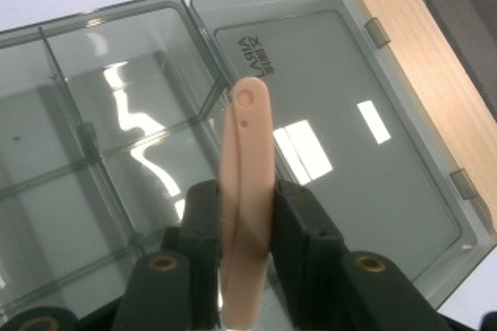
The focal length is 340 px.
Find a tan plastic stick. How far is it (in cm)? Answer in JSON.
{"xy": [248, 153], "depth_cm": 8.2}
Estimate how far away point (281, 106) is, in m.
0.196
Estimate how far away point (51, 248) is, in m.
0.157
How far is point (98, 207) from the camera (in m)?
0.165
